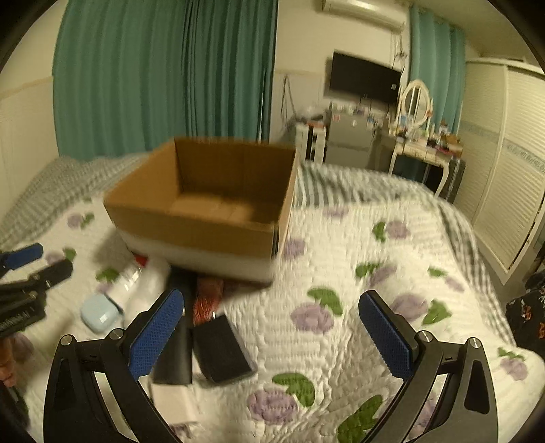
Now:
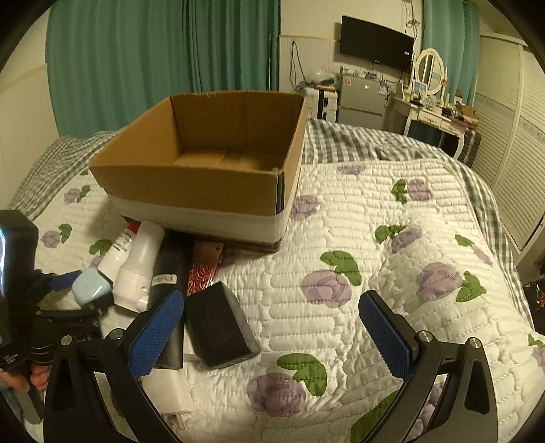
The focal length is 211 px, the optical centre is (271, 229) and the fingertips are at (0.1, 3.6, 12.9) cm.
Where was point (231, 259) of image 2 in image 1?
[230, 293]
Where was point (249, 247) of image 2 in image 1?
[246, 283]
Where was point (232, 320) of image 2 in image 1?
[232, 344]
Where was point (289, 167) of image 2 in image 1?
[283, 218]
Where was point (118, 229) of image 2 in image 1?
[124, 259]
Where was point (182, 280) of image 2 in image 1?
[188, 311]
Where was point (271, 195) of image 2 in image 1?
[268, 243]
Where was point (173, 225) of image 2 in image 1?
[179, 262]
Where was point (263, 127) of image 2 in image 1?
[258, 176]
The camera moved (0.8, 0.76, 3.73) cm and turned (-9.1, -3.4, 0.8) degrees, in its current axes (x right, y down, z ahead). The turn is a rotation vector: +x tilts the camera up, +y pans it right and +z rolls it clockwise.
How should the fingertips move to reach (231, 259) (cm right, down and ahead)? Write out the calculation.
Match in image 1: (230, 293)
Lens distortion: too large to triangulate
Depth: about 21.5 cm
Right of the camera: about -4.2 cm
Down from the camera: about 3.2 cm
Offset = (right, down, depth) - fingertips = (-4.2, 3.2, 21.5) - (0.1, 3.6, 12.9) = (-4.3, -0.4, 8.6) cm
Is that point where the fingertips would close? no
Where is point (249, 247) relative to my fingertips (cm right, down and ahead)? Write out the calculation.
Match in image 1: (246, 283)
Lens distortion: too large to triangulate
Depth: about 21.4 cm
Right of the camera = (x - centre x) * depth / focal length = (249 - 271) * 21.4 / 211 = -2.2 cm
Down from the camera = (y - centre y) * depth / focal length = (247 - 229) * 21.4 / 211 = 1.8 cm
Offset = (right, down, depth) - fingertips = (-2.2, 1.8, 21.4) - (0.1, 3.6, 12.9) = (-2.3, -1.8, 8.5) cm
Is that point where the fingertips would close? no
